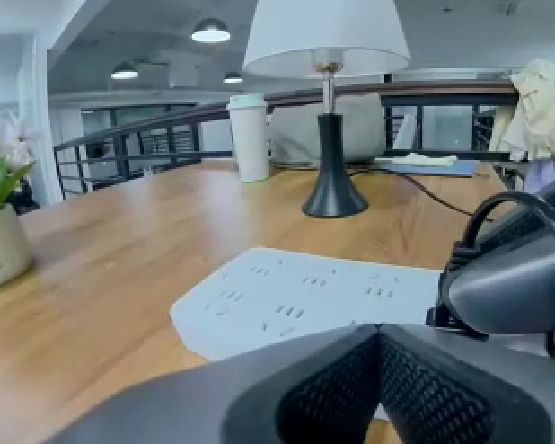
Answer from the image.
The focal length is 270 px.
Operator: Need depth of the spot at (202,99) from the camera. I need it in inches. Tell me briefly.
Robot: The depth of the spot at (202,99) is 251.8 inches.
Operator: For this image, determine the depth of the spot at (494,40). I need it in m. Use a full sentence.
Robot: The camera sees the spot at (494,40) at a depth of 3.330 meters.
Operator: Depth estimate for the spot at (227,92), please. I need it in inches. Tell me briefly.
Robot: The spot at (227,92) sits 252.9 inches from the camera.
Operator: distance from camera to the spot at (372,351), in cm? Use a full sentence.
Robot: Relative to the camera, the spot at (372,351) sits at a depth of 9.5 centimeters.
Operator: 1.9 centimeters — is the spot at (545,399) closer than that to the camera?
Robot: No.
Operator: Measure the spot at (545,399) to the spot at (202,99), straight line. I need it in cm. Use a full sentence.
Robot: The actual distance between the spot at (545,399) and the spot at (202,99) is close to 725.2 centimeters.
